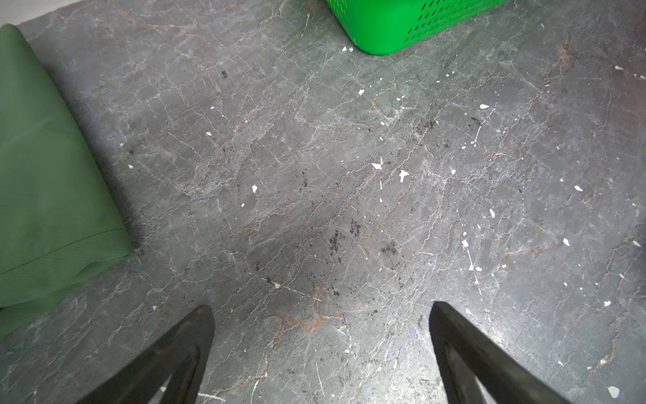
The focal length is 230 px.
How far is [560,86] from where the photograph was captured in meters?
0.231

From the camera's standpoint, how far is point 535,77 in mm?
234

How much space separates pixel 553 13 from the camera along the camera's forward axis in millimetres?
259

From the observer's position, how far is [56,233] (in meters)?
0.155

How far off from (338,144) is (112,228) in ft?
0.616

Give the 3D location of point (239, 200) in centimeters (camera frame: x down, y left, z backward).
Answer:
(0.6, 7.1, -19.3)

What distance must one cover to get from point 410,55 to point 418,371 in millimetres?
267

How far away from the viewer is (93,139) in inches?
8.18

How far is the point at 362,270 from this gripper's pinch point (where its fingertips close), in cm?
9.0

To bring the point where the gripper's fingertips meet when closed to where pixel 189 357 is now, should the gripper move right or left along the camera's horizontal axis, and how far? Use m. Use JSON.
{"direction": "left", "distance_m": 0.048}

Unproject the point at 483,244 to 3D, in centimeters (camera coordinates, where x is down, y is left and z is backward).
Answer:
(4.0, -13.2, -18.6)

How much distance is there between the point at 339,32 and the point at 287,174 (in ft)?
0.534

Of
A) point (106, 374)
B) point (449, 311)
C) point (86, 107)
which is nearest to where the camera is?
point (449, 311)

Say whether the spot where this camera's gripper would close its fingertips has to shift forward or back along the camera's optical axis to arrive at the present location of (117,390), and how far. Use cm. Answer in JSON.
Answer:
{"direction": "back", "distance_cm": 3.8}

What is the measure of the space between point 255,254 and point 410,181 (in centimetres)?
14.4

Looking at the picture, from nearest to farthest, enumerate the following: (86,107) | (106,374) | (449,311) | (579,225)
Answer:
(449,311)
(106,374)
(579,225)
(86,107)

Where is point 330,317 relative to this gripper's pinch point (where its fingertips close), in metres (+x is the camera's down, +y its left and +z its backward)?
(0.037, -0.006, -0.074)

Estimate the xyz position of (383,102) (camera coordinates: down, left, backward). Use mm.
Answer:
(-83, -60, -222)

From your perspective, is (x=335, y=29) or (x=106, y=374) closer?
(x=106, y=374)

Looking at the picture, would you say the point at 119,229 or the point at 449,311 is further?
the point at 119,229

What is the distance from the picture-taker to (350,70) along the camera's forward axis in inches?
9.15

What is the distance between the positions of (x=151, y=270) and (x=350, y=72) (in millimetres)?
243

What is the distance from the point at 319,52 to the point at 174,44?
0.154 meters

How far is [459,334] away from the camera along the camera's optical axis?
72 mm

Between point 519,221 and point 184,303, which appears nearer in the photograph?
point 184,303

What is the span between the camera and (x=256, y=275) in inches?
6.97

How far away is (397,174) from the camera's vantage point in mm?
202
